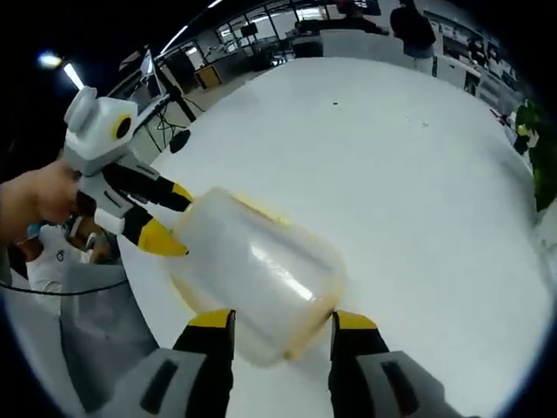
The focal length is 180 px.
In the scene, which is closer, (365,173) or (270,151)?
(365,173)

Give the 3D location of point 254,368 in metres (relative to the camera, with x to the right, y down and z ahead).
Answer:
(-0.028, 0.166, 0.158)

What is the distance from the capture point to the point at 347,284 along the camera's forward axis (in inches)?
7.04

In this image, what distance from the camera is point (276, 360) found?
157 mm

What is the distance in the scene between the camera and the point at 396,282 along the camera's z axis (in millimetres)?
161

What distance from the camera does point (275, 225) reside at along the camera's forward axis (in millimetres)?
225

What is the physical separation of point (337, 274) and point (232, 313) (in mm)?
124

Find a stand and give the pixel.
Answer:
(162, 78)

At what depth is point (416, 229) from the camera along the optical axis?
0.179 meters

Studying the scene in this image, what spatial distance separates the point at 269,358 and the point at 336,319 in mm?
120

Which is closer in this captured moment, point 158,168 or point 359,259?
point 359,259

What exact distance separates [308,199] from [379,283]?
140mm

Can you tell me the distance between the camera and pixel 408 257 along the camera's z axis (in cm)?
16.8

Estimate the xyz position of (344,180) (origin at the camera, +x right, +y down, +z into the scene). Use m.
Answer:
(0.091, -0.058, 0.242)

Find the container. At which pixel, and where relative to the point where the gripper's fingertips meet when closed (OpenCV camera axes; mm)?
(257, 274), offset (-34, -1, 57)

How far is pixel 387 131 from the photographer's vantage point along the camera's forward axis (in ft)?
0.868

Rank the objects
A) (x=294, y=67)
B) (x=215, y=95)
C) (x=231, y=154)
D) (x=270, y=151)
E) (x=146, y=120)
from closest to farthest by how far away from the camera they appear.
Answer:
(x=270, y=151) → (x=231, y=154) → (x=146, y=120) → (x=294, y=67) → (x=215, y=95)

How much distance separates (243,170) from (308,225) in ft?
0.540

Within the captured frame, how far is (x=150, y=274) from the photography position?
0.267m
